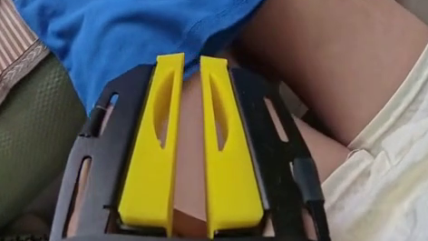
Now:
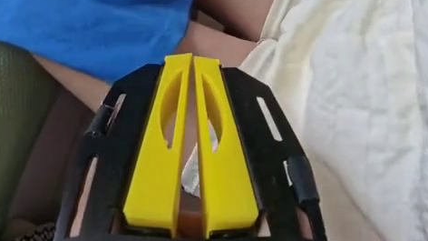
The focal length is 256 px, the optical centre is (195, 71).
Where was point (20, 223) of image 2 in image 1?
[32, 220]
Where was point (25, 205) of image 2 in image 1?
[47, 206]
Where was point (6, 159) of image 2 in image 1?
[37, 171]
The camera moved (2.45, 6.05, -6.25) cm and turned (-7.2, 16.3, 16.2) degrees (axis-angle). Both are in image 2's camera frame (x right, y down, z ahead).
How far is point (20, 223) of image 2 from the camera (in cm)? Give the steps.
Same point in image 1: (32, 220)
Lens distortion: too large to triangulate
Estimated depth ≈ 56.6 cm
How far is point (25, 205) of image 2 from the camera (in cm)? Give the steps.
Same point in image 1: (47, 206)
Lens distortion: too large to triangulate
Estimated depth ≈ 61.5 cm
